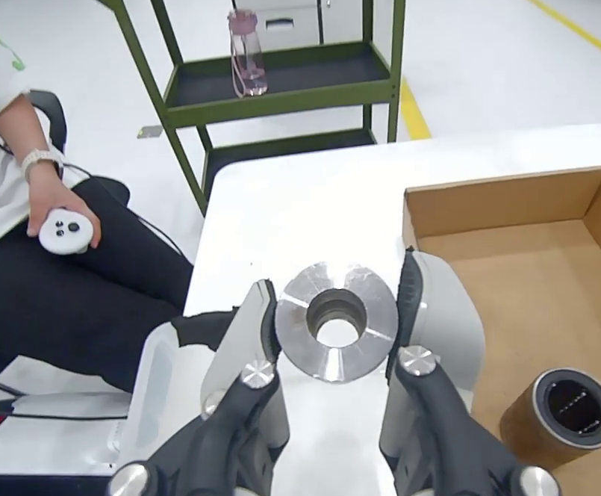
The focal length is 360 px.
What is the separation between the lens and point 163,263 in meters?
0.64

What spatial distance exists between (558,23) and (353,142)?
204.5cm

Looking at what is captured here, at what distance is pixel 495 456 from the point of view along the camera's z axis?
67 millimetres

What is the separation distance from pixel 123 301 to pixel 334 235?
1.213ft

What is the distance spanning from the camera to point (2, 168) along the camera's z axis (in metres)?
0.57

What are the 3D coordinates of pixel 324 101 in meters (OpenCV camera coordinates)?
(0.062, -0.392, 1.000)

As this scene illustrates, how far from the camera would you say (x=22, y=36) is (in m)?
3.24

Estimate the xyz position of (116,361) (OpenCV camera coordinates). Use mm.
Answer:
(-280, 174, 565)

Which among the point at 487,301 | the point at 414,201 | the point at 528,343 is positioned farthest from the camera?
the point at 414,201

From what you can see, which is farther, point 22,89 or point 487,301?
point 22,89

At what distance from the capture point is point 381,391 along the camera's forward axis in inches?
11.13

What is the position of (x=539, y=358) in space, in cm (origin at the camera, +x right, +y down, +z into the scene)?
(19.8, 9.2, 26.6)

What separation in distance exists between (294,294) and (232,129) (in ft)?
5.99

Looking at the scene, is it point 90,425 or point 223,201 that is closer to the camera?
point 223,201

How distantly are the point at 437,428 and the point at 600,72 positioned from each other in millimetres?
2451

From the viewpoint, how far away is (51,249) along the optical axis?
0.52 metres

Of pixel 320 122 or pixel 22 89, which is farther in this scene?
pixel 320 122

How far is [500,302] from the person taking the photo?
0.31m

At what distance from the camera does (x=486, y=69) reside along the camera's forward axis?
6.115 ft

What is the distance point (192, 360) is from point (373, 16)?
138.1 centimetres

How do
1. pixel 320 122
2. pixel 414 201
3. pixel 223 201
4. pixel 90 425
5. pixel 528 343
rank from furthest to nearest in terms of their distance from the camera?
1. pixel 320 122
2. pixel 90 425
3. pixel 223 201
4. pixel 414 201
5. pixel 528 343

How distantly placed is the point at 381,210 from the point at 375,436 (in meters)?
0.26

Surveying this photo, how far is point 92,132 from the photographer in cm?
194.7
